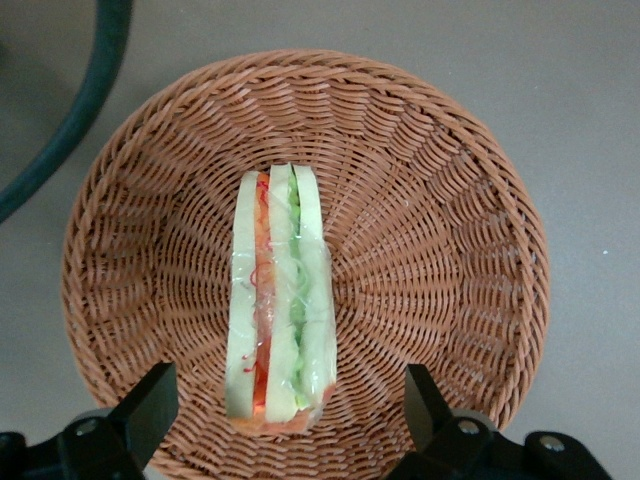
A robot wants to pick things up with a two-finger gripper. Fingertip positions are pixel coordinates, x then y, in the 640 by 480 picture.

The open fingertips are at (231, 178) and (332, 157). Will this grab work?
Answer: No

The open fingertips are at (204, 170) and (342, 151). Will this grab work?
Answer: No

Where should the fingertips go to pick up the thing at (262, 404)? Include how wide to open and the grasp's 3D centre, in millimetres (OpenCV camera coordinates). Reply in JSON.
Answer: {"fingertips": [[215, 306], [348, 303]], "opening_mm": 67, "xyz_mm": [-21, 30, 195]}

